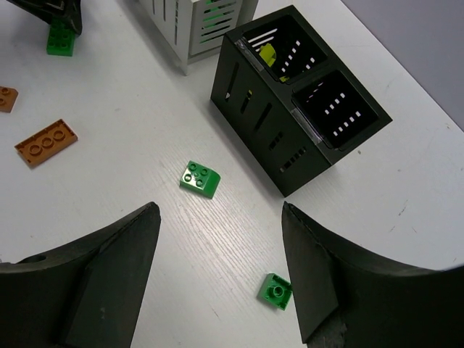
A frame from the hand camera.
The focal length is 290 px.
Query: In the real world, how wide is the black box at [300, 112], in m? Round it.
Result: 0.16 metres
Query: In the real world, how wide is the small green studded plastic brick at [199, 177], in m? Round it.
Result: 0.05 metres
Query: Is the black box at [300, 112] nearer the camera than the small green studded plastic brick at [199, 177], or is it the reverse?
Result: The black box
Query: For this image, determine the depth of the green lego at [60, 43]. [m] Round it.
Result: 0.40 metres
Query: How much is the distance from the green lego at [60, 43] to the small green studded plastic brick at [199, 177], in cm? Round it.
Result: 28 centimetres
